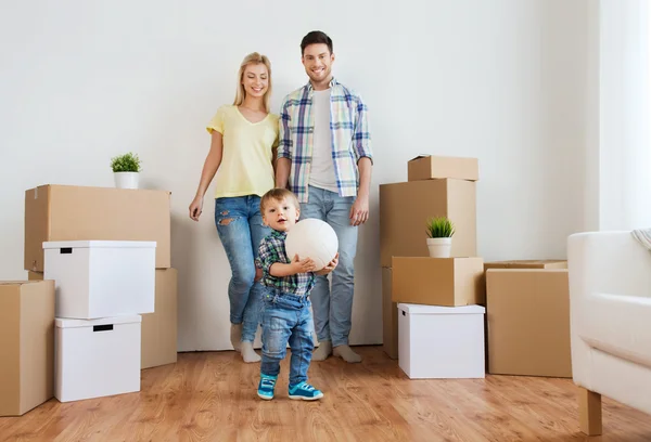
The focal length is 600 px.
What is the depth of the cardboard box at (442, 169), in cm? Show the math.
Opposite edges: (407, 168), (478, 168)
Physical size ~ 32.5 cm
Size in pixels = 478 - 407 = 71 px
Depth = focal length * physical size / size in pixels = 600 * 32.5 / 71 = 274.6 cm
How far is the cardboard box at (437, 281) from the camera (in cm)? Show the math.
Opposite edges: (390, 281), (484, 282)
Physical size ~ 38.7 cm
Size in pixels = sqrt((484 - 390)**2 + (282 - 281)**2) = 94 px
Depth = focal length * physical size / size in pixels = 600 * 38.7 / 94 = 247.0 cm
